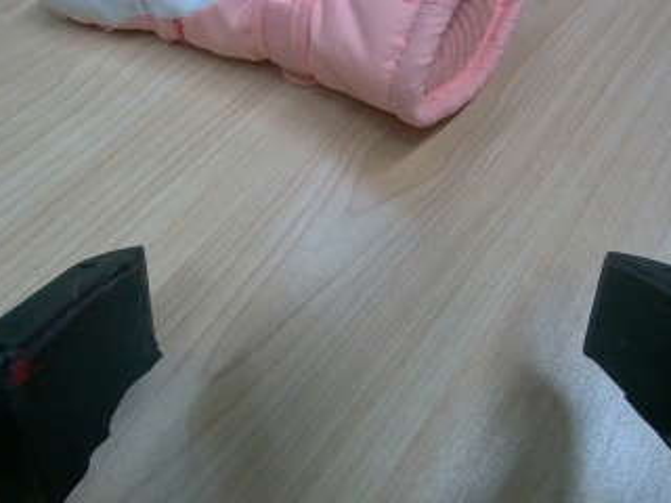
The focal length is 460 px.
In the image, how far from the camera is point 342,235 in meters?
0.129

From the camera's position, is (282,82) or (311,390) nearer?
(311,390)

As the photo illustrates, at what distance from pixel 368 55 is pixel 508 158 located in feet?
0.173

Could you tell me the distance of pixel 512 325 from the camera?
112mm

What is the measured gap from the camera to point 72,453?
0.221ft

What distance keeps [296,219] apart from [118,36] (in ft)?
0.407

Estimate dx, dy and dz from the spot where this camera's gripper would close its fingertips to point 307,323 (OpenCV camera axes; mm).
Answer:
(-15, 11, 2)

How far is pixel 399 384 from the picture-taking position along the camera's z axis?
10.6 cm

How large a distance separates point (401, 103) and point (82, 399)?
0.348 feet

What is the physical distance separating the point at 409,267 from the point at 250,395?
2.05 inches

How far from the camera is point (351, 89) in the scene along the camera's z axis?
0.140m

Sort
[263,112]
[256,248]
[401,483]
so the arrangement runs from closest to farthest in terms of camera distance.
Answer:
1. [401,483]
2. [256,248]
3. [263,112]

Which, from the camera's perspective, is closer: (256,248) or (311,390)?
(311,390)

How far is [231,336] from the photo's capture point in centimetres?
11.5

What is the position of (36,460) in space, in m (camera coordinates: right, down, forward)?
(-0.041, 0.028, 0.060)

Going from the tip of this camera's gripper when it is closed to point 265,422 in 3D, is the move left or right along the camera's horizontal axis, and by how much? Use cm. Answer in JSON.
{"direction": "left", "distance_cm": 2.3}

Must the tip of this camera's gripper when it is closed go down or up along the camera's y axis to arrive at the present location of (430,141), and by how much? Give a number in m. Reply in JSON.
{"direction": "up", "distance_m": 0.043}

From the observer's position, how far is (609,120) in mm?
145

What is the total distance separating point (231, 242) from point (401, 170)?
0.181ft

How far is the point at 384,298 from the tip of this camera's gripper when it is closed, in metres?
0.008

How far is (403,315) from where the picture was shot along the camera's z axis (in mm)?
115

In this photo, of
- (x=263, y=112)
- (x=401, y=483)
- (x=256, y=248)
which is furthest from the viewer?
(x=263, y=112)

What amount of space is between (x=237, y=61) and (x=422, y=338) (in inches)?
4.96

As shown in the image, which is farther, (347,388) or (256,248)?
(256,248)

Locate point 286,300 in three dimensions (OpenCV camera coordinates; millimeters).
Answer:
(-13, 13, 119)

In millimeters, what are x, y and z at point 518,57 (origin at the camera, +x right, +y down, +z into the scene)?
(66, -70, 164)

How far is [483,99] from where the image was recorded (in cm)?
15.3
